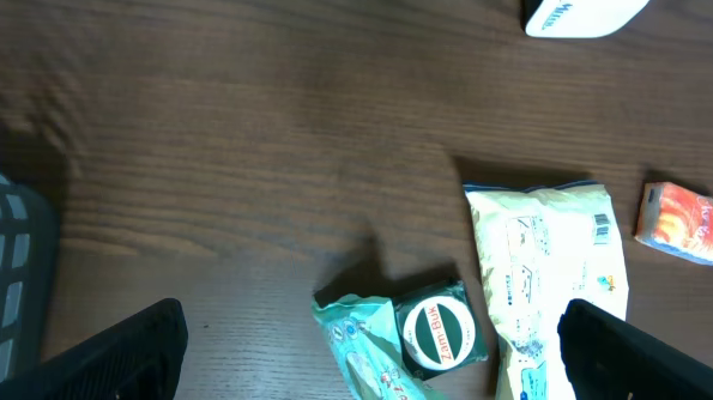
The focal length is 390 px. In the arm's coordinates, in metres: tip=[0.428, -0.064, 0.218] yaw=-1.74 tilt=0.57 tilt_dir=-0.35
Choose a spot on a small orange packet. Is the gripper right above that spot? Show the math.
Small orange packet: at (687, 225)
Going straight down, the gripper lands at: (335, 256)
Offset right in the image ≈ 0.284 m
Offset up in the image ≈ 0.027 m
Image right, in the arm's axes = (cos(yaw), sin(yaw)) = (cos(-1.74), sin(-1.74)) = (-0.168, -0.986)
Image up, in the arm's axes = (-sin(yaw), cos(yaw)) = (0.986, -0.168)
Move = offset right × image right + offset up × image up = 0.284 × (-0.168, -0.986) + 0.027 × (0.986, -0.168) = (-0.021, -0.285) m
Target = tip + move = (0.428, -0.064) + (-0.021, -0.285) = (0.407, -0.349) m
Distance to move = √((-0.021)² + (-0.285)²) = 0.286 m
Lined up (within 0.02 m)? 0.286 ≥ 0.02, so no
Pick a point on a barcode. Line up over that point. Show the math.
Barcode: at (602, 220)
Going straight down, the gripper lands at: (335, 256)
Offset right in the image ≈ 0.201 m
Offset up in the image ≈ 0.030 m
Image right, in the arm's axes = (cos(yaw), sin(yaw)) = (cos(-1.74), sin(-1.74)) = (-0.168, -0.986)
Image up, in the arm's axes = (-sin(yaw), cos(yaw)) = (0.986, -0.168)
Move = offset right × image right + offset up × image up = 0.201 × (-0.168, -0.986) + 0.030 × (0.986, -0.168) = (-0.004, -0.203) m
Target = tip + move = (0.428, -0.064) + (-0.004, -0.203) = (0.424, -0.267) m
Distance to move = √((-0.004)² + (-0.203)²) = 0.203 m
Lined up before moving (within 0.02 m)? 0.203 ≥ 0.02, so no
